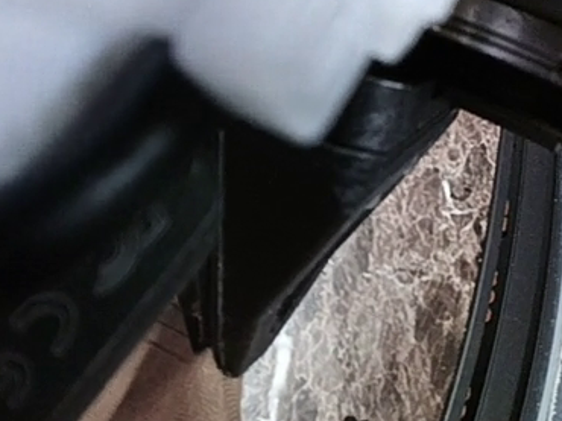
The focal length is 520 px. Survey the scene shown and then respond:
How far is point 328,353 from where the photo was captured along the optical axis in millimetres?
163

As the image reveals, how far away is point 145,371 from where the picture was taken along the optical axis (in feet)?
0.40

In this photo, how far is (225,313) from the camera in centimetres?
9.6

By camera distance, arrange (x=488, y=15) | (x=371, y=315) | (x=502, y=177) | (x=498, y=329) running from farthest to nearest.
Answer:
(x=502, y=177) → (x=498, y=329) → (x=371, y=315) → (x=488, y=15)

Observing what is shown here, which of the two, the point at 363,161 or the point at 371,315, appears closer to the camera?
the point at 363,161

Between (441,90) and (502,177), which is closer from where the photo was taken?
(441,90)

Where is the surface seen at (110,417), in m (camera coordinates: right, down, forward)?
(-0.041, 0.052, 0.117)

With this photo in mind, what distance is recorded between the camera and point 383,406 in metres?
0.17

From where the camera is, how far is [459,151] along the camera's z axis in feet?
0.72

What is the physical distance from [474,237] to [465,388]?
0.06m

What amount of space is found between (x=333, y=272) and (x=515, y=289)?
0.10 meters

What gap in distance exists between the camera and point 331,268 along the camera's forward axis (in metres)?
0.17

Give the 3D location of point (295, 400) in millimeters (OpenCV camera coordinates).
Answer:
(5, 58, 153)

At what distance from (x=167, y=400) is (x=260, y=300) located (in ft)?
0.17

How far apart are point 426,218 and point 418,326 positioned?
0.04 meters

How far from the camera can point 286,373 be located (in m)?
0.15

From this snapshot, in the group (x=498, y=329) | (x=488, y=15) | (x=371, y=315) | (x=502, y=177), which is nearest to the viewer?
(x=488, y=15)

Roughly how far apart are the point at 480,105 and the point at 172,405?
0.321 feet

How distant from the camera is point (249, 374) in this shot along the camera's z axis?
14.8cm

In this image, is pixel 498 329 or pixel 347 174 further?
pixel 498 329

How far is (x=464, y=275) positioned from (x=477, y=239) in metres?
0.02

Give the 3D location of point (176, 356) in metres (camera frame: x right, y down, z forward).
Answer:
(-0.025, 0.036, 0.124)

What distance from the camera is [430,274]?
0.632 feet
